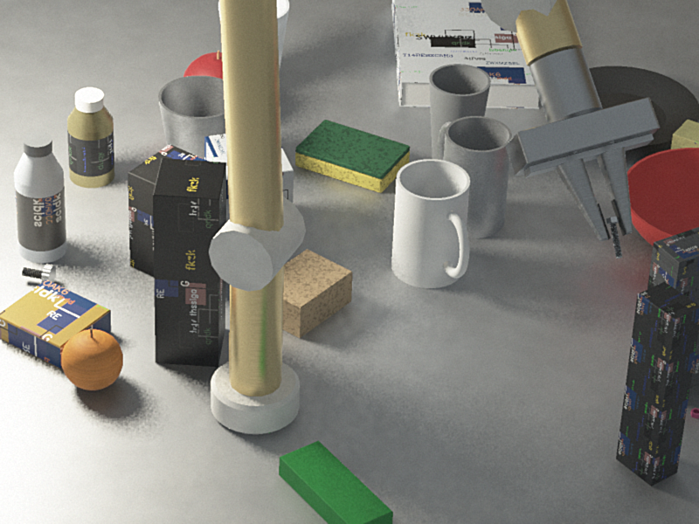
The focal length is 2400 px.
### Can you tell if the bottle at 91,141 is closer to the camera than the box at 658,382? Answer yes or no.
no

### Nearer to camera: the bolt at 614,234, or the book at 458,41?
the bolt

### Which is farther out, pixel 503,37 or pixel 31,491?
pixel 503,37

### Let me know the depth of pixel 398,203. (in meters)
2.46 meters

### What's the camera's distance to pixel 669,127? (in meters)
2.75 meters

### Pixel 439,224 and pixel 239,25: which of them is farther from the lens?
pixel 439,224

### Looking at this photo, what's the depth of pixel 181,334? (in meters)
2.35 meters

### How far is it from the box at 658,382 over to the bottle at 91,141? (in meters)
0.73 meters

